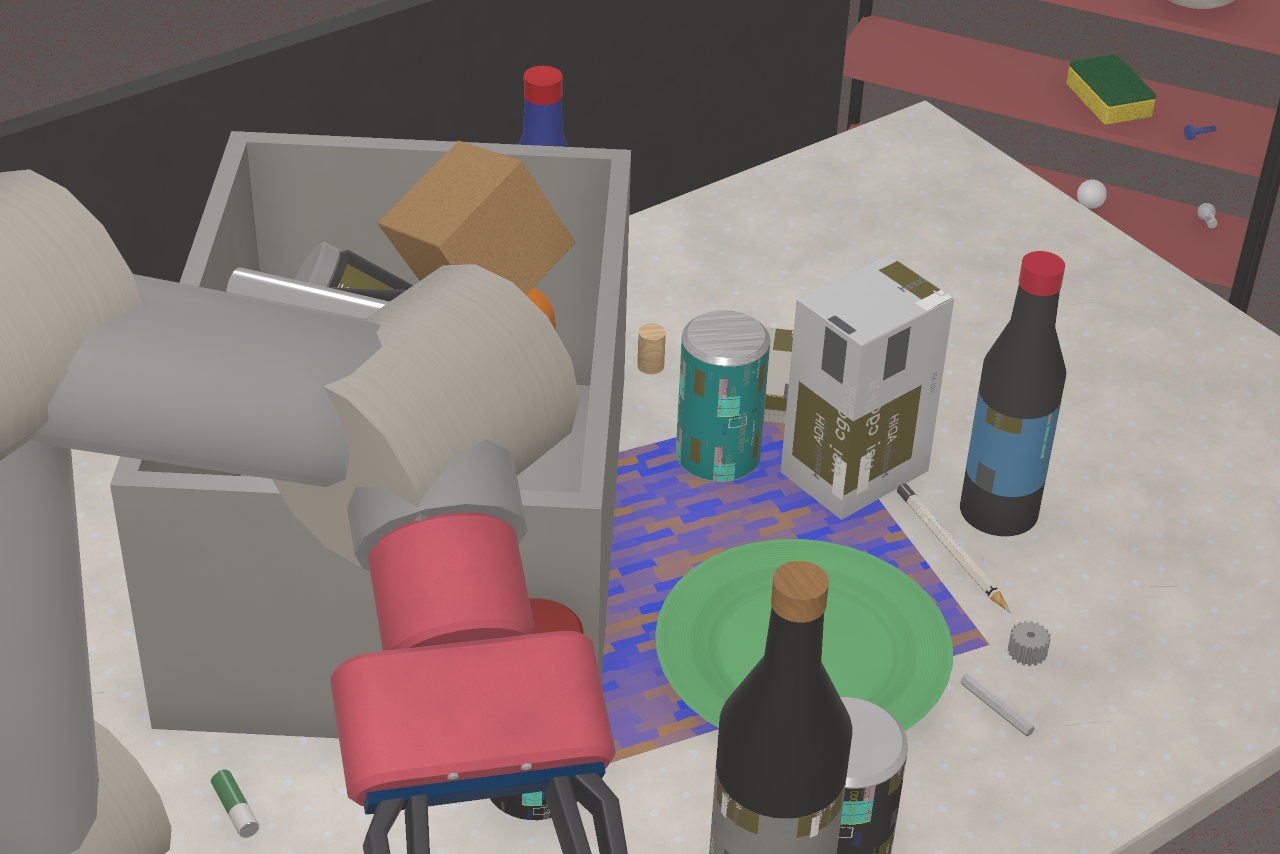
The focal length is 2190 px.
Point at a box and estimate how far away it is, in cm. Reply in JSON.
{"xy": [864, 384], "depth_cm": 157.6}
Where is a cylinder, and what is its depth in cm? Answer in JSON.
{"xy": [651, 348], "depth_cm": 176.7}
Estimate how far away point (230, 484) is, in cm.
133.8
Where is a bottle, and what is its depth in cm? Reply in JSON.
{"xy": [1017, 407], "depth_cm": 156.8}
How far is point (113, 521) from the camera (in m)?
1.632
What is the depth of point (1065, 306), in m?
1.872
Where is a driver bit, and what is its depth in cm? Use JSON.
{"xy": [997, 705], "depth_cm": 150.6}
